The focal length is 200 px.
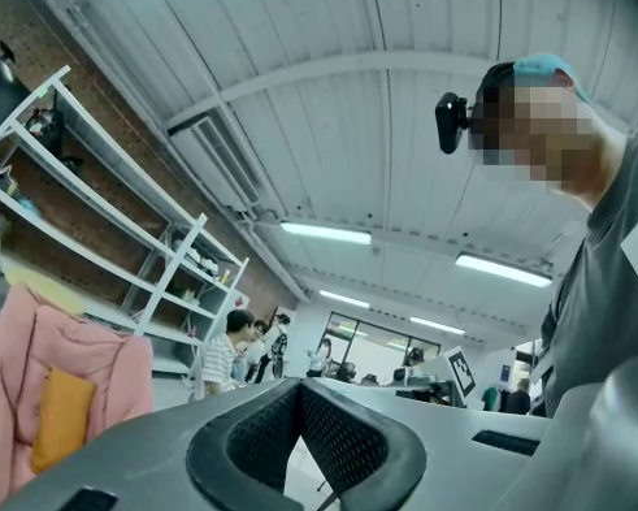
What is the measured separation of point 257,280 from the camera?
4.233 metres

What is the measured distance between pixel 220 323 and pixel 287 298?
3.162m

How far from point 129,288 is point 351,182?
2976 mm

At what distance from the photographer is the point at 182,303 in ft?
6.497

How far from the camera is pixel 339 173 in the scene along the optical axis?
2.194 m

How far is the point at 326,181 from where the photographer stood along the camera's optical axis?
2.352 m

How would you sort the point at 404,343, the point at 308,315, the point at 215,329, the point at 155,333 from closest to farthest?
the point at 155,333 < the point at 215,329 < the point at 404,343 < the point at 308,315

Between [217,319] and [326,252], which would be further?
[326,252]

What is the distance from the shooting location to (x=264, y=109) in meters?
1.740

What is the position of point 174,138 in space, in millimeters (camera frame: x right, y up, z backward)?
(-1674, 1486, -1876)

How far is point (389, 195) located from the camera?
2188 millimetres

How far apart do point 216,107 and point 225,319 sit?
283.0 centimetres

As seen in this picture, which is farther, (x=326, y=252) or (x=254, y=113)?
(x=326, y=252)

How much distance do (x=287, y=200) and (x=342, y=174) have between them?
3.298ft

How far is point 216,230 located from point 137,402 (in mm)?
2936

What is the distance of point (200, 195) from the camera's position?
8.649 feet

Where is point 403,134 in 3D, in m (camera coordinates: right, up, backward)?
(0.741, 1.051, -1.569)

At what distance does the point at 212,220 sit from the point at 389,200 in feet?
8.521

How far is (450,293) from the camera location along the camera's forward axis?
3308 mm

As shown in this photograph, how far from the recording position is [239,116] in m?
1.855

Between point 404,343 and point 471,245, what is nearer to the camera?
point 471,245

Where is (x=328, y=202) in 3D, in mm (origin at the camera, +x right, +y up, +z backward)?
(127, 715, -2648)

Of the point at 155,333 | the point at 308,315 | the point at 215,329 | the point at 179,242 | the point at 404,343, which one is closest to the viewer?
the point at 155,333
